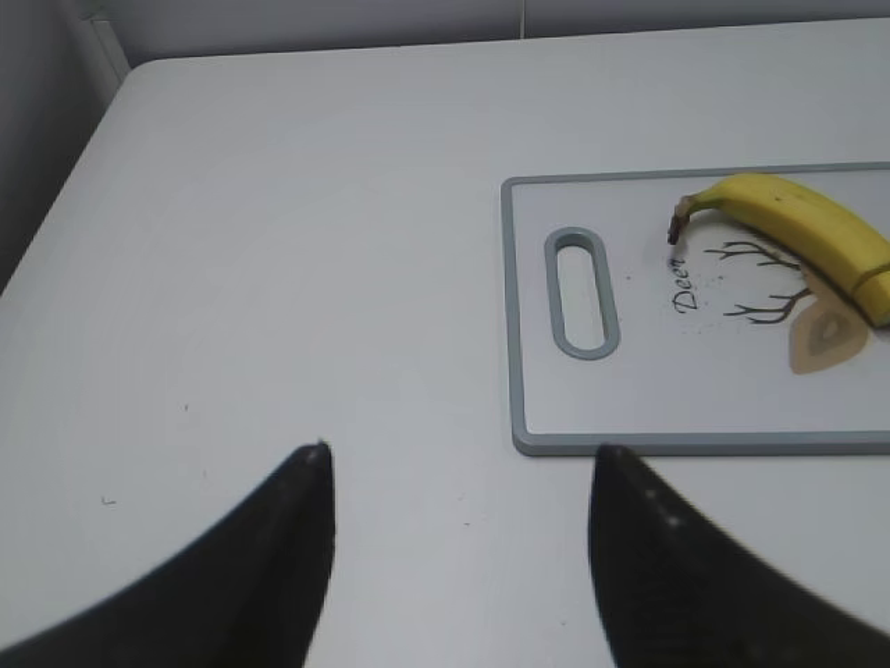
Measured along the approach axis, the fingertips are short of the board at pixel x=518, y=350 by 27.7 centimetres.
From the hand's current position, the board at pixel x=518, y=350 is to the right.
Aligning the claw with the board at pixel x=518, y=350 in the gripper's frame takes 3.8 centimetres right and 9.2 centimetres down.
